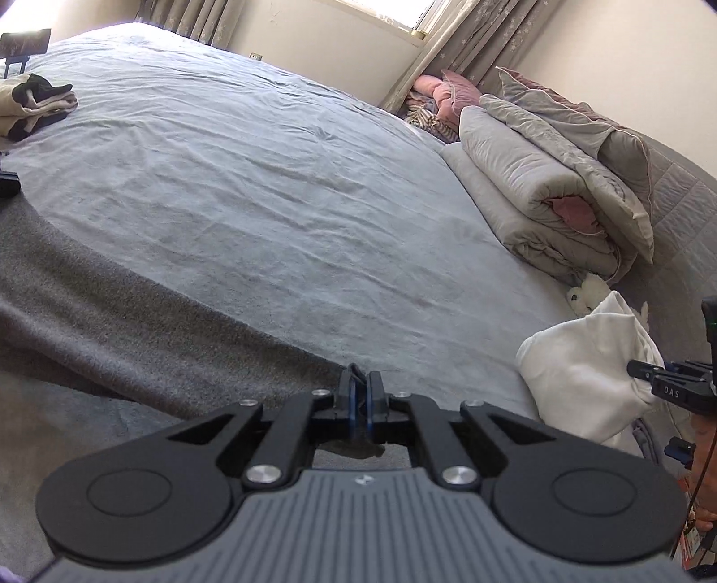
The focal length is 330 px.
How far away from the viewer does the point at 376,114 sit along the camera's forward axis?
96.5 cm

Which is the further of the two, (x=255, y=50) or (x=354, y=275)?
(x=255, y=50)

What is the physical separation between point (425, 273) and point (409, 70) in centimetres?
199.3

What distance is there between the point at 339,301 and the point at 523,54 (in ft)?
8.011

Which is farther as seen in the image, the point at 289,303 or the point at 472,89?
the point at 472,89

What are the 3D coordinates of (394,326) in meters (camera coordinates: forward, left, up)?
(0.311, -0.031, -0.026)

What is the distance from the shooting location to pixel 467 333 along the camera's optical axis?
35.0cm

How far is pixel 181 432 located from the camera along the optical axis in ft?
0.220

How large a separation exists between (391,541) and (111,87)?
0.847 metres

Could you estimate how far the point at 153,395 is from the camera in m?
0.142

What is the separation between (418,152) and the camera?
0.806m

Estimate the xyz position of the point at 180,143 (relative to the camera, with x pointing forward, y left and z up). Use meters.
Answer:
(0.387, 0.256, 0.219)

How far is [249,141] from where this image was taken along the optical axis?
1.534 ft

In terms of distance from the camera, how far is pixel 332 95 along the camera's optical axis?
95.7 cm

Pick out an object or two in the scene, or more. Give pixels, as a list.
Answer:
- white garment (583, 368)

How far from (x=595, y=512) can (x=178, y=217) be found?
0.354 meters

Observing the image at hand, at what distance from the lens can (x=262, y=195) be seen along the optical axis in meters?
0.373

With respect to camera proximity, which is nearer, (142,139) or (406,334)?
(406,334)
